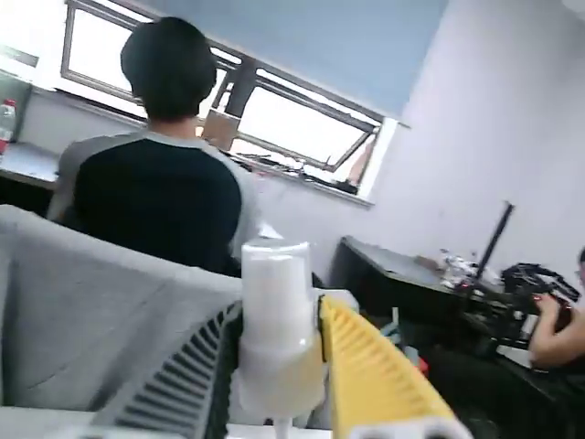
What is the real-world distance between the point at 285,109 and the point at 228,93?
0.318 metres

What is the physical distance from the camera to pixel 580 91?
256.8cm

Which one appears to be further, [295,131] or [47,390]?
[295,131]

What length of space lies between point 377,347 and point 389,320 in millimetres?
2055

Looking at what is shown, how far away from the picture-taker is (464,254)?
8.742ft

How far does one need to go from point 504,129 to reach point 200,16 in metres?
1.854

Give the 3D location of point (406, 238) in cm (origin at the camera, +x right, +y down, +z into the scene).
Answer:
(69.4, 10.5, 253.8)

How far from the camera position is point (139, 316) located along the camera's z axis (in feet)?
1.477

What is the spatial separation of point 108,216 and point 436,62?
2.074m

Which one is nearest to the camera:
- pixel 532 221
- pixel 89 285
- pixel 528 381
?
pixel 89 285

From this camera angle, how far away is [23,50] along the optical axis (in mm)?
1649

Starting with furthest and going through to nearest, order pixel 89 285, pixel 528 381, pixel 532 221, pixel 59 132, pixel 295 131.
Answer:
pixel 532 221 > pixel 295 131 > pixel 59 132 > pixel 528 381 > pixel 89 285

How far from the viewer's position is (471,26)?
227.9 cm

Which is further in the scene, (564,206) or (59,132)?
(564,206)

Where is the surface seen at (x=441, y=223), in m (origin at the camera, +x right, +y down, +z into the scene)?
(0.919, 0.015, 2.574)

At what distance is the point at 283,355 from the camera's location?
11.3 centimetres

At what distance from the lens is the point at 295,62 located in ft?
6.656

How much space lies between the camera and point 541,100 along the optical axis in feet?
8.281

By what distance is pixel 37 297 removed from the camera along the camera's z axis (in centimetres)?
43.0

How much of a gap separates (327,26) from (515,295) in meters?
1.507

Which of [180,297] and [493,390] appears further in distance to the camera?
[493,390]

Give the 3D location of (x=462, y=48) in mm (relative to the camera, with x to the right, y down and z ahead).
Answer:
(937, -958, 2304)

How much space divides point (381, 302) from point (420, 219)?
2.337 feet
